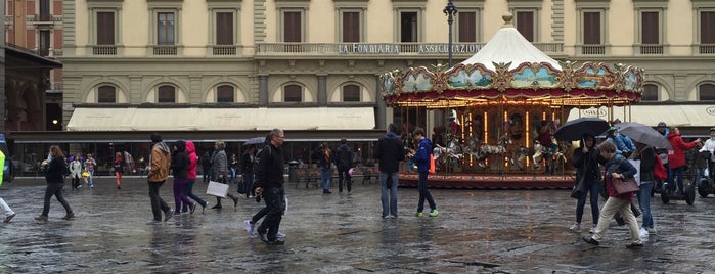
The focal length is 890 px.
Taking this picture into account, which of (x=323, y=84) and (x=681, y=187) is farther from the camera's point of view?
(x=323, y=84)

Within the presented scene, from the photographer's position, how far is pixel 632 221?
11.0 meters

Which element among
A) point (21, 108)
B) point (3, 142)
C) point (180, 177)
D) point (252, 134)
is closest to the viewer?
point (180, 177)

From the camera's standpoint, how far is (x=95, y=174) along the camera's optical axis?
40094 millimetres

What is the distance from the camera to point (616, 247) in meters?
11.2

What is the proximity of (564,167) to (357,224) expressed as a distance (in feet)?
47.1

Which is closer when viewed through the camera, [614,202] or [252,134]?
[614,202]

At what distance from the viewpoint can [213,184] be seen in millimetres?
17328

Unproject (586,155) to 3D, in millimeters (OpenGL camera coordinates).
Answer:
(3250, -268, -12625)

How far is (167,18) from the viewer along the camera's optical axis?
41.8 m

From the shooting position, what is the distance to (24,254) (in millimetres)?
11031

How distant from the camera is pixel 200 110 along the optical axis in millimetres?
41656

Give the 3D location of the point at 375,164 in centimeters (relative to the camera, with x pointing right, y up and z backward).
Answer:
(74, -109, -3575)

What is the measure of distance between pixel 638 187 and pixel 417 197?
32.8ft

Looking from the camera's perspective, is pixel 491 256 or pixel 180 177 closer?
pixel 491 256

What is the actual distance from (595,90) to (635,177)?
13.9 meters

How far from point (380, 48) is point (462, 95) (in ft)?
52.4

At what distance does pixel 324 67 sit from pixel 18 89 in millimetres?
19061

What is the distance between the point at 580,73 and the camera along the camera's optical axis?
25.3 m

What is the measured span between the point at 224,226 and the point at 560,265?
20.5ft

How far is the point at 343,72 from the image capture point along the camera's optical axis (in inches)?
1641

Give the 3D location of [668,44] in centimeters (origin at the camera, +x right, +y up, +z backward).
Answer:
(1470, 438, -4206)

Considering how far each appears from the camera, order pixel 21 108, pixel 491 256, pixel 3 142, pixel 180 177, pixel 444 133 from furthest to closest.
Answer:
pixel 21 108 → pixel 3 142 → pixel 444 133 → pixel 180 177 → pixel 491 256
